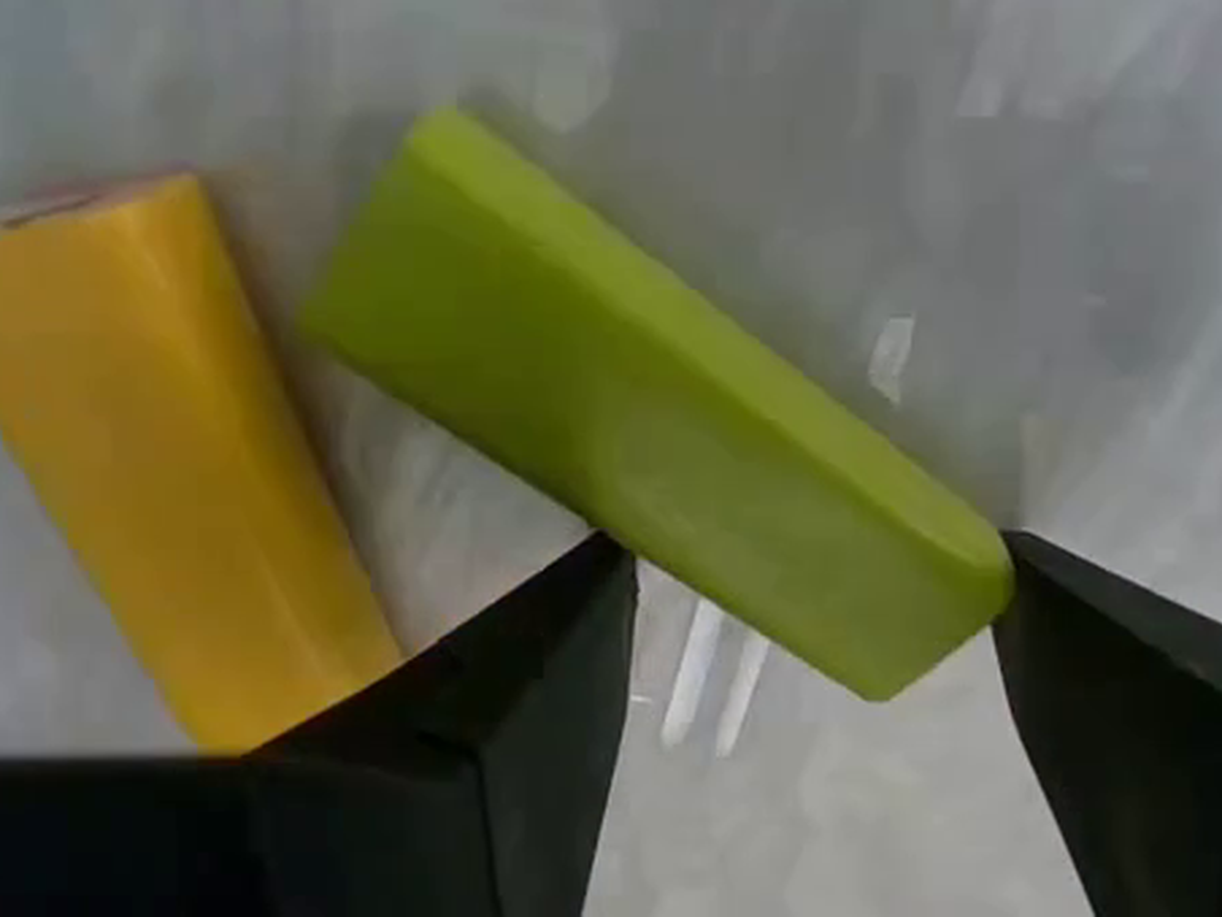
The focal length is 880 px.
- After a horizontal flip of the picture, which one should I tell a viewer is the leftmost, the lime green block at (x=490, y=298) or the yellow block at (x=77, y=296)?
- The lime green block.
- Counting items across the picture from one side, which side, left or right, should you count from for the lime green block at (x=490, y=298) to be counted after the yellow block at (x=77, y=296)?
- Left.
